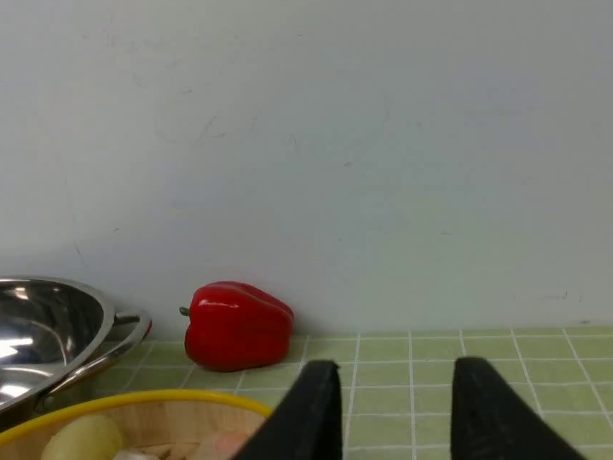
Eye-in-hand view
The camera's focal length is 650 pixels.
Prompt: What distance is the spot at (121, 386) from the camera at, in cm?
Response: 56.2 cm

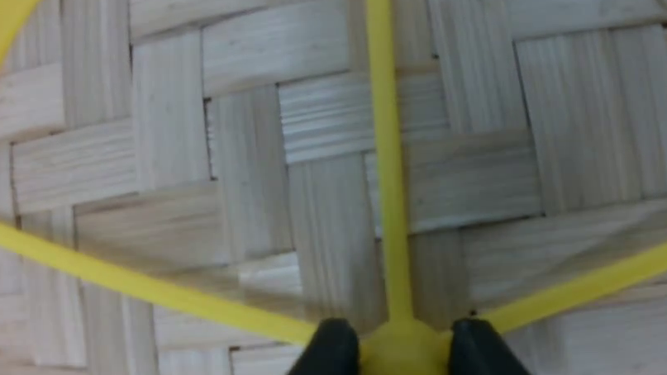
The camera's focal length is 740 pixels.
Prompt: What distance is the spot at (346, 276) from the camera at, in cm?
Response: 12.5 cm

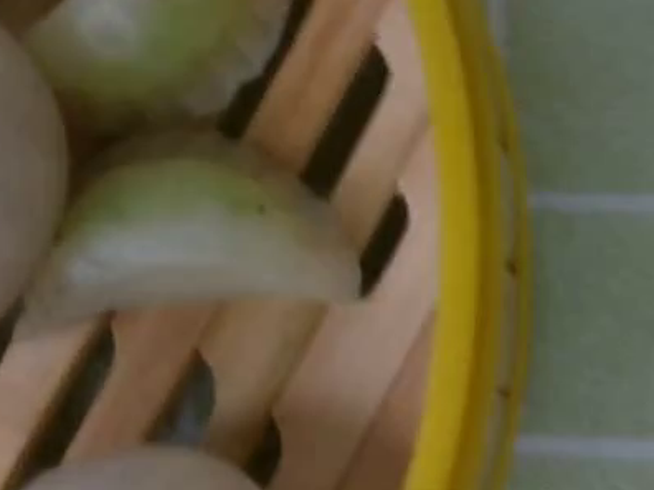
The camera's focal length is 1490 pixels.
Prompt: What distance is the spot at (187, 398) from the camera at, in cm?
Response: 22.4 cm

